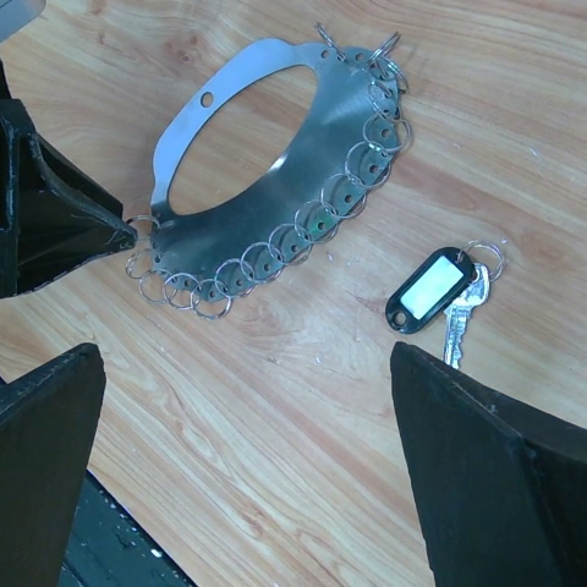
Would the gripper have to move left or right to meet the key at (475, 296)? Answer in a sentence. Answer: In the photo, the key at (475, 296) is found to the right of the gripper.
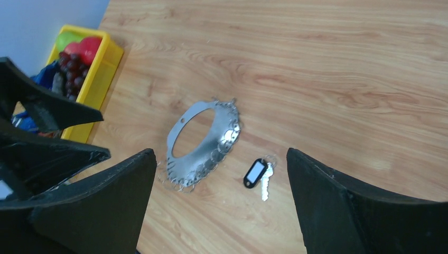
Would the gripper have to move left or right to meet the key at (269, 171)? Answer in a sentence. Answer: In the photo, the key at (269, 171) is found to the right of the gripper.
